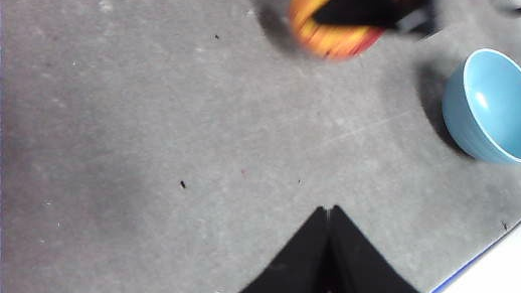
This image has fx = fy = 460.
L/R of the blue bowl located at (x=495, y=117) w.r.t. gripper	right
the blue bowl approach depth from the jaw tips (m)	0.37
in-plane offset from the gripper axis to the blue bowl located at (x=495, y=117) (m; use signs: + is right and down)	(0.18, 0.12)
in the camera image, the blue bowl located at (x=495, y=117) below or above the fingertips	above
